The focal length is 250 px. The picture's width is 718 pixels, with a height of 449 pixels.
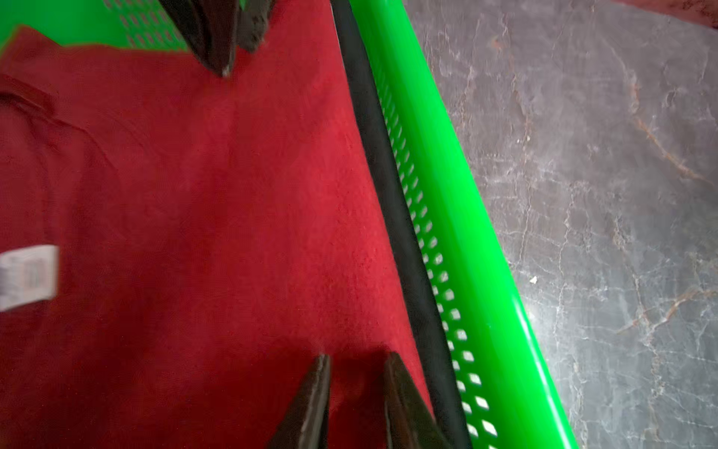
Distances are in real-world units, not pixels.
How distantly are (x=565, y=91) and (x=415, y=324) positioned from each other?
0.301m

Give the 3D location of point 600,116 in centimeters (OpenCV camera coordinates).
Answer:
(24.7, -10.0, 25.4)

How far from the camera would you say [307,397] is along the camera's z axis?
0.072 metres

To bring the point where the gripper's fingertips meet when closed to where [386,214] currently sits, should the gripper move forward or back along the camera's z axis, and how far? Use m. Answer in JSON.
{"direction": "forward", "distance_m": 0.033}

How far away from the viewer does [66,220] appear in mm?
139

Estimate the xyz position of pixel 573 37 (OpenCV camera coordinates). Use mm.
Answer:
(256, -204, 297)

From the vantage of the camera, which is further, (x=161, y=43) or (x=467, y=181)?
(x=161, y=43)

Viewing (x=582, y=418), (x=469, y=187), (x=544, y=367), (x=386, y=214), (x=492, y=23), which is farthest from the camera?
(x=492, y=23)

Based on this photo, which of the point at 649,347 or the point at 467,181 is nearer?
the point at 467,181

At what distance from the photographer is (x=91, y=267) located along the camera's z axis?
133 mm

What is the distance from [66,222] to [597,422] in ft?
1.107

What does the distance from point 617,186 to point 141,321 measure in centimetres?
36.2

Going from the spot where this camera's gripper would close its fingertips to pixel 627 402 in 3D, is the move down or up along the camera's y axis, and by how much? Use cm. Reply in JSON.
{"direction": "down", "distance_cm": 6.1}

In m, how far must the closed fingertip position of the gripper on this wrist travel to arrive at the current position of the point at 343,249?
0.044

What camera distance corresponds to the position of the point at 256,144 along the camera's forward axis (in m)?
0.137

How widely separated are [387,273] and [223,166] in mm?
106

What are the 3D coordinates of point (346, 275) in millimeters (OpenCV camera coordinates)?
(-4, 22, 112)

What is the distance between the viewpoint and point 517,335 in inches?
3.46

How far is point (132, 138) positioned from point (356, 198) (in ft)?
0.489

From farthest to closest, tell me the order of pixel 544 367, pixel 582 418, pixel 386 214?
pixel 582 418 > pixel 386 214 > pixel 544 367

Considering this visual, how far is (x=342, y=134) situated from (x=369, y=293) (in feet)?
0.247

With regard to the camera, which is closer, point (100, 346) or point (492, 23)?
point (100, 346)

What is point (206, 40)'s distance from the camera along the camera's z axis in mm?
115

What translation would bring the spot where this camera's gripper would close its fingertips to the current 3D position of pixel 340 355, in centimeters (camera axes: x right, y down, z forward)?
(-0.7, 0.2, 1.0)

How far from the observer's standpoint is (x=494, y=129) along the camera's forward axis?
24.4 cm

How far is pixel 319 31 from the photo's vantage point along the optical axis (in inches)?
5.76

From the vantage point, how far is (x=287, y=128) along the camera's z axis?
0.134 metres
